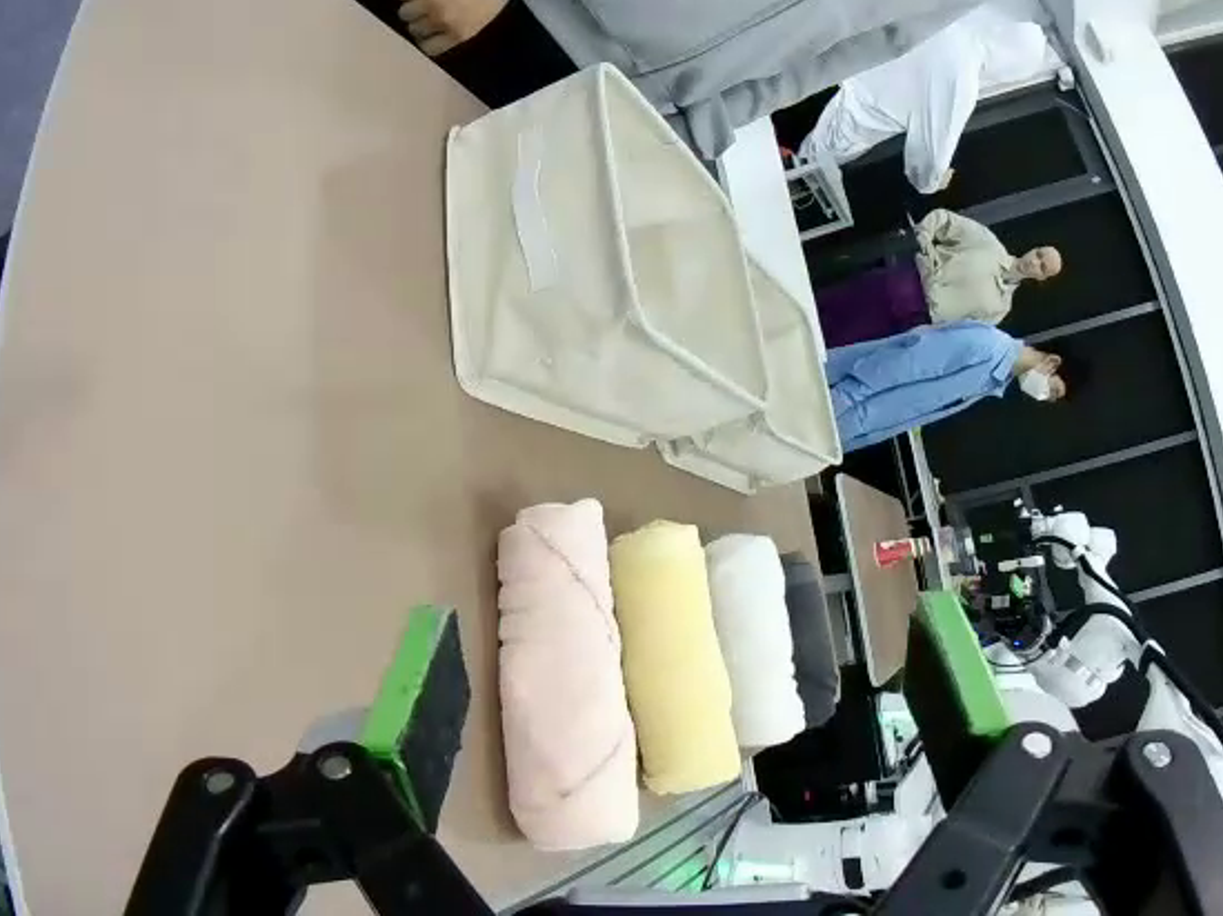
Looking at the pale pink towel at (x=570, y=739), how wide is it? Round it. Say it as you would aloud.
Three inches.

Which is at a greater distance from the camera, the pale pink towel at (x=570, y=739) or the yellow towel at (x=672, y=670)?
The yellow towel.

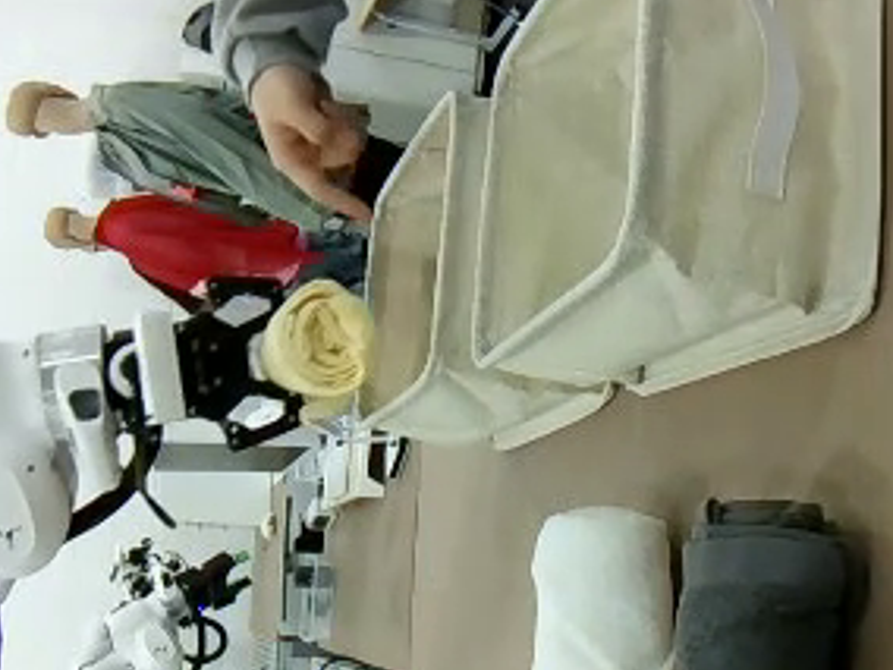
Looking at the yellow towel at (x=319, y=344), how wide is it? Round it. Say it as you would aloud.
Three inches.

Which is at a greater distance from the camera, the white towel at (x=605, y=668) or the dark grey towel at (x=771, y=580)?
The white towel.

